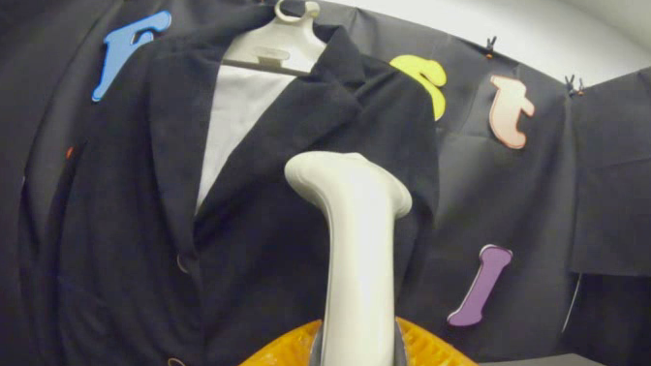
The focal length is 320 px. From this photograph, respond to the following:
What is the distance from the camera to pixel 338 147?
303mm

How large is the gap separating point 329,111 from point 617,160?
92.6 cm

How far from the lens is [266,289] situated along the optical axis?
257 mm

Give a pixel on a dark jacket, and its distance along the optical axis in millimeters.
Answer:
[141,229], 260 millimeters

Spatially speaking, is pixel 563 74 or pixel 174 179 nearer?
pixel 174 179

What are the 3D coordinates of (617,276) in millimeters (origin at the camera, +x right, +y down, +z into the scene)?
(848, 301, 590)

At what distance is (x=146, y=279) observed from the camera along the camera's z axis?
24.8 centimetres

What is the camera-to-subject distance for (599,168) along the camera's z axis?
719mm

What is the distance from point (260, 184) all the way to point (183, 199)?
0.234 ft

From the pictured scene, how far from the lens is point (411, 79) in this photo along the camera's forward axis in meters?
0.370

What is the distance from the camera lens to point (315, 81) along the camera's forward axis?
319 mm

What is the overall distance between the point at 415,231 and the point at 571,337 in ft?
3.090

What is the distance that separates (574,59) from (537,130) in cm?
61.3

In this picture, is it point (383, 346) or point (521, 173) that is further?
point (521, 173)

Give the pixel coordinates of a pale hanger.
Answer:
(276, 41)

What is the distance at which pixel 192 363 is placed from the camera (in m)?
0.224

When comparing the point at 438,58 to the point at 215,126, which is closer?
the point at 215,126

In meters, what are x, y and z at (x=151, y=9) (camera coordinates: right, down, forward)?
(-0.629, -0.702, 0.818)

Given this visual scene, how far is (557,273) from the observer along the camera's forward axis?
759mm

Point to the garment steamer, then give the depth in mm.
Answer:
(355, 297), 118 mm
